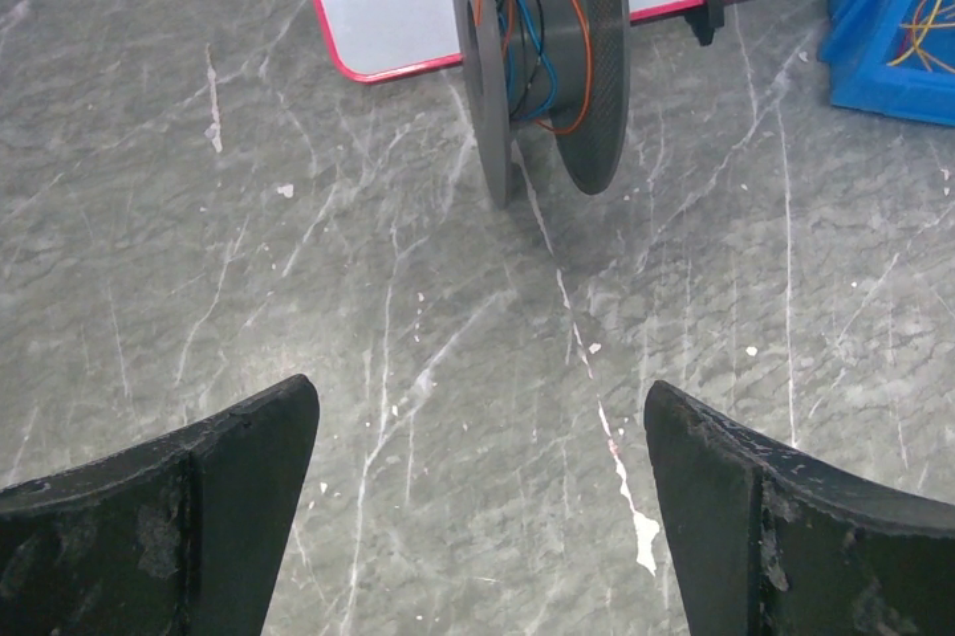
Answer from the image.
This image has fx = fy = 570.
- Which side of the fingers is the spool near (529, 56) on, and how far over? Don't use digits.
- Right by two centimetres
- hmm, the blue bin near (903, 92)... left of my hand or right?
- Right
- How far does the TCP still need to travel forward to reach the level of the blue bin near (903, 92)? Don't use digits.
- Thirty-one centimetres
